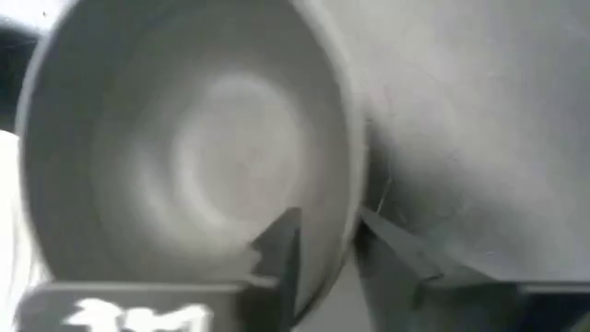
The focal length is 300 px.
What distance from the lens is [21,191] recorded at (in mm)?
125

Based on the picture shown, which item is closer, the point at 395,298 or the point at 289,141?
the point at 395,298

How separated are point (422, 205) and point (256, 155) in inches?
3.54

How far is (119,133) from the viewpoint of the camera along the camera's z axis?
15.5cm

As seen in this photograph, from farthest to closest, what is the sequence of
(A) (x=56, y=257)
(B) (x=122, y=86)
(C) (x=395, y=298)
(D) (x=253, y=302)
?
1. (B) (x=122, y=86)
2. (A) (x=56, y=257)
3. (C) (x=395, y=298)
4. (D) (x=253, y=302)

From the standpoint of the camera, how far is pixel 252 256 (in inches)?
2.61

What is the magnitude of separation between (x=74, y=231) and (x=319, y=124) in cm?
12.3

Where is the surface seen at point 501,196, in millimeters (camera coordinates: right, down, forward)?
(97, 14, 138)

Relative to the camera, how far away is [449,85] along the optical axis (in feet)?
0.485

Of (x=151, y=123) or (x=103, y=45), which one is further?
(x=151, y=123)

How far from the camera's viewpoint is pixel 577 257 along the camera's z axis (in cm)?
12.8

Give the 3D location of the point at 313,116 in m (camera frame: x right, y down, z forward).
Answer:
(0.008, -0.024, 0.142)

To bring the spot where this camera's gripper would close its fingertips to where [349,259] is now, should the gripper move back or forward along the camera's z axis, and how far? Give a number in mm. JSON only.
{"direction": "forward", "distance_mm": 51}

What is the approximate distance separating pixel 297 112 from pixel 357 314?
111mm

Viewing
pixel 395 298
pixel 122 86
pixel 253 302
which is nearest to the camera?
pixel 253 302

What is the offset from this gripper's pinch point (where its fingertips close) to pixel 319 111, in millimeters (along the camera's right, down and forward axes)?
(0, -45, 29)

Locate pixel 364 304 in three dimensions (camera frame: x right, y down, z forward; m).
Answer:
(0.036, 0.073, 0.157)

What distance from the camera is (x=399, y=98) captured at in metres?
0.155

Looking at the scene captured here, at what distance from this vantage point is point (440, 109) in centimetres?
14.9

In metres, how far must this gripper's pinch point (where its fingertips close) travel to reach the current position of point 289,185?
0.047

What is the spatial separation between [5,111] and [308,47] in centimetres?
29.8

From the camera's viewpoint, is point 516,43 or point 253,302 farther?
point 516,43

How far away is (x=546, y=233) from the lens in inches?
5.21

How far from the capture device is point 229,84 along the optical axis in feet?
0.526

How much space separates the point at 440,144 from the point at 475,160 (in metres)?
0.018

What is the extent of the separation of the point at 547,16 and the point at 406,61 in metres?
0.063

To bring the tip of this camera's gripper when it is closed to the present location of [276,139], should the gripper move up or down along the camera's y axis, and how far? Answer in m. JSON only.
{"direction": "up", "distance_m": 0.033}
